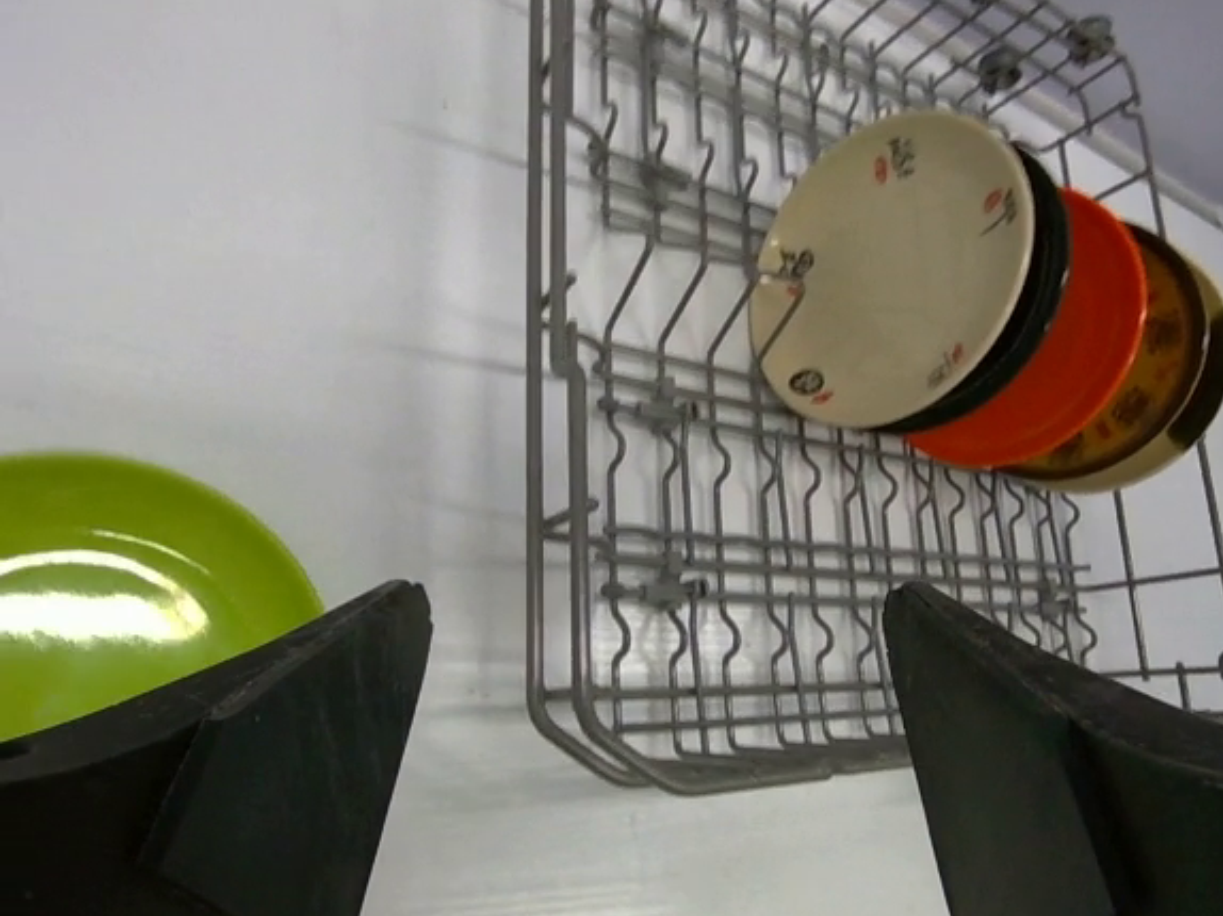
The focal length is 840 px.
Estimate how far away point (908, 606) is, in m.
0.136
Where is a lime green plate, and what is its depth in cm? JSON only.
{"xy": [139, 580], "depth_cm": 26.2}
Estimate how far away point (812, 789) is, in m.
0.396
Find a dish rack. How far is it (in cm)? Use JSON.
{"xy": [721, 542], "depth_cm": 38.7}
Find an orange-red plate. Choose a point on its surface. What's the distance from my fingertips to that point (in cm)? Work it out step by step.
Where the fingertips would meet: at (655, 592), depth ≈ 14.9 cm
Orange-red plate: at (1087, 352), depth ≈ 39.5 cm
Forward = object depth − fingertip depth = 39.5 − 14.9 = 24.6 cm
Right of the fingertips ≈ 19.7 cm
Down from the fingertips ≈ -8.7 cm
Distance = √(forward² + right² + down²) = √(24.6² + 19.7² + (-8.7)²) = 32.7 cm
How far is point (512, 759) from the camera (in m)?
0.320
